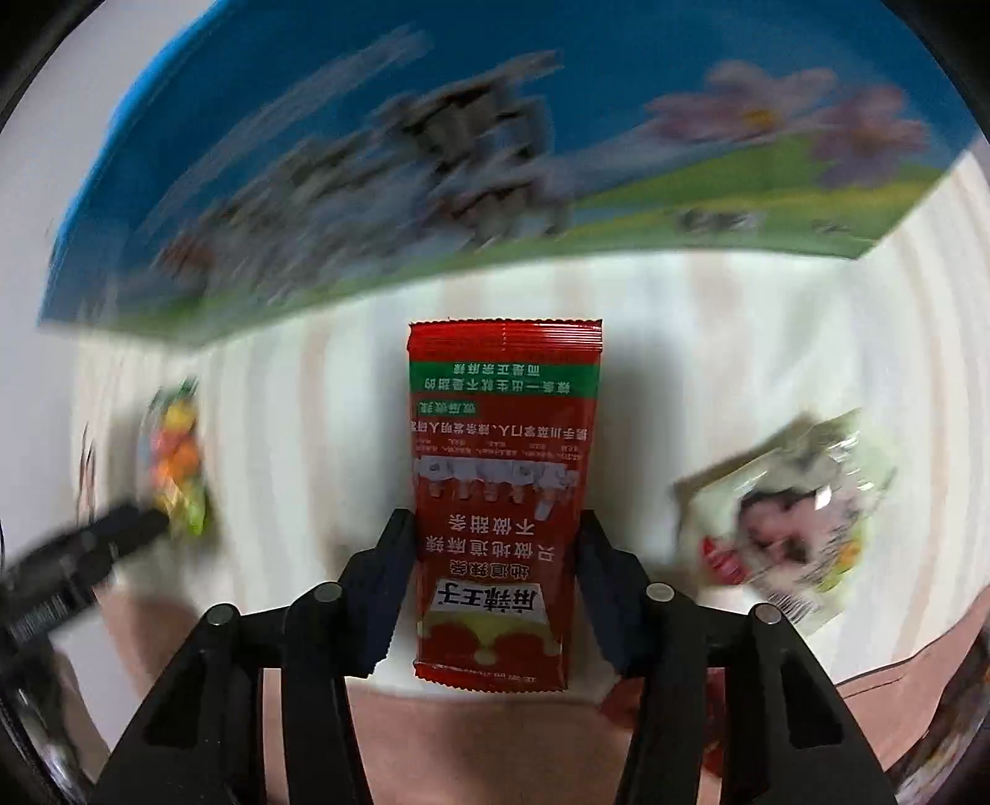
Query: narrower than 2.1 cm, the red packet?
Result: No.
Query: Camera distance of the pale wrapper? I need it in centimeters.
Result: 8.9 cm.
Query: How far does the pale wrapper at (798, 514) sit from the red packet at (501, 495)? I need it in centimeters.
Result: 9.3 cm.
